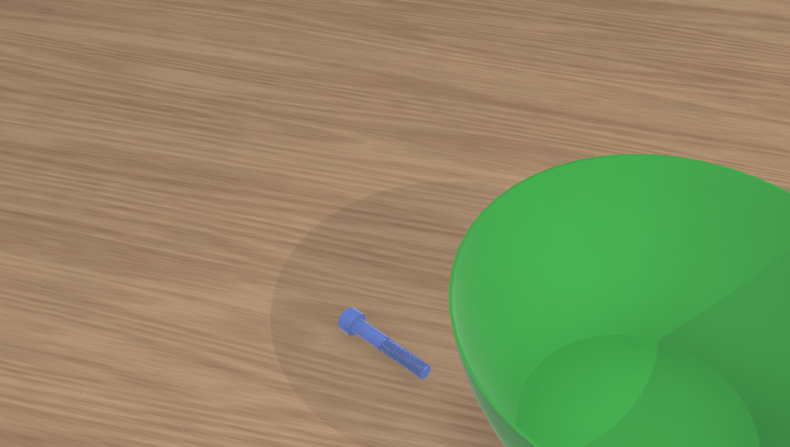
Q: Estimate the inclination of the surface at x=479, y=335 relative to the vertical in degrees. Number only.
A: 22
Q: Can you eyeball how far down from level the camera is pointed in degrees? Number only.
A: 45
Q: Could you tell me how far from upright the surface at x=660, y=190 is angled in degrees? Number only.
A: 17
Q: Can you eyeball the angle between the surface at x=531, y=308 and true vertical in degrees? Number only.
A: 24
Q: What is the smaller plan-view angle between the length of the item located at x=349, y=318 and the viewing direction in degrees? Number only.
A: 50
